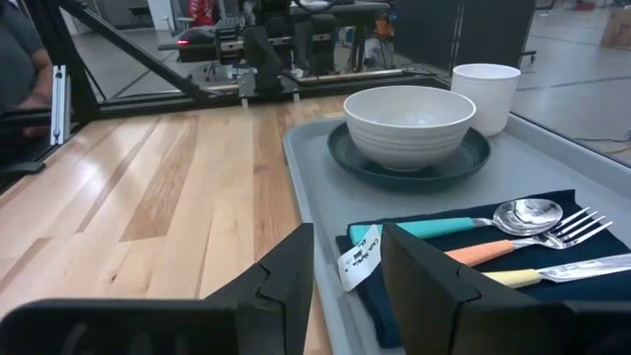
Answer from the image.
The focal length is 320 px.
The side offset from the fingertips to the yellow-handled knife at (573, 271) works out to 18.6 cm right.
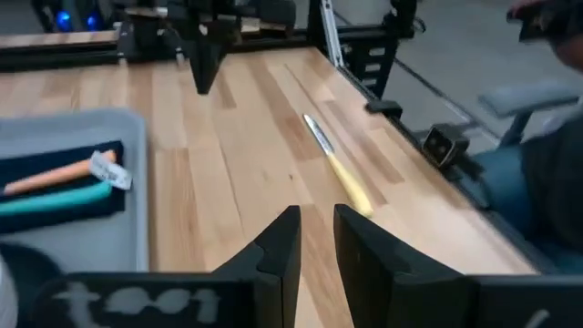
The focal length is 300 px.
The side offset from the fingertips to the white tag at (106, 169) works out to 22.6 cm left.
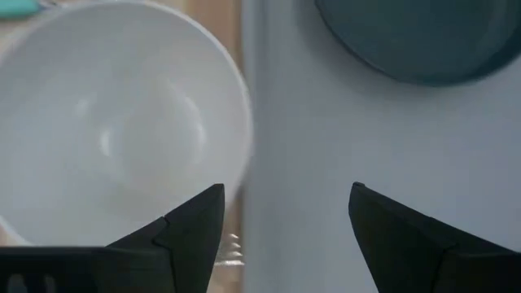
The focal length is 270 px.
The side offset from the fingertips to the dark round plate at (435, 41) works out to 13.8 cm right.
